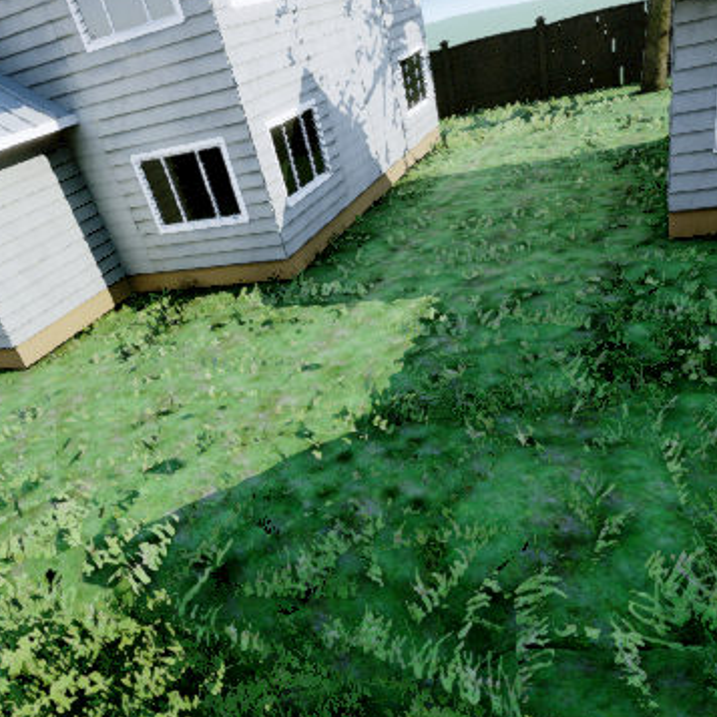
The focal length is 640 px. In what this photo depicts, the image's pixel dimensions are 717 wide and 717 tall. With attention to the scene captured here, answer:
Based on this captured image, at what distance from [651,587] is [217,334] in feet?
25.3

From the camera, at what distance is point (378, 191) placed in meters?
15.5

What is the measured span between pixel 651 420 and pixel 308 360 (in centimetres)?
450

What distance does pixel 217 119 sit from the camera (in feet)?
35.6

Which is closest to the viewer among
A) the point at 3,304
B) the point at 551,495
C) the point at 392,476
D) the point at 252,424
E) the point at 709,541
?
the point at 709,541

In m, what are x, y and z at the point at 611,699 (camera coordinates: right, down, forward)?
(1.63, 2.20, 3.89)

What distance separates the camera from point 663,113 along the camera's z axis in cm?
1629

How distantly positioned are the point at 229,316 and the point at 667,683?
28.8 ft

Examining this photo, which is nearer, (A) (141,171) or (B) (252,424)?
(B) (252,424)

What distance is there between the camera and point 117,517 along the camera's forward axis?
21.7ft

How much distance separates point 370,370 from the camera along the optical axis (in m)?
7.82

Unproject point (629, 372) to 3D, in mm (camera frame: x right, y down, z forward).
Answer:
(2845, 187, 6787)

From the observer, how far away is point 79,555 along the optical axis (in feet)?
20.9

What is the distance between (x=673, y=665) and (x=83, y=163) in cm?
1219

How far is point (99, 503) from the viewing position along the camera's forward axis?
22.8 feet

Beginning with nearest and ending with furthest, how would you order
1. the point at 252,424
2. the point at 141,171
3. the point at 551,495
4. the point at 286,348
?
1. the point at 551,495
2. the point at 252,424
3. the point at 286,348
4. the point at 141,171

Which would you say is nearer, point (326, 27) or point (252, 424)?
point (252, 424)

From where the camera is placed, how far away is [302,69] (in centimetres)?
1237

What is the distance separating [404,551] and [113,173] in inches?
382

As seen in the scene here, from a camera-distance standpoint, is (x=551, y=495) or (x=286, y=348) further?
(x=286, y=348)

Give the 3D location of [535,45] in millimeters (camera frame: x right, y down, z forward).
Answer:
(5416, -9407, 21110)

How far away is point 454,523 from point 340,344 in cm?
426

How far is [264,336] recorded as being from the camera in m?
9.97
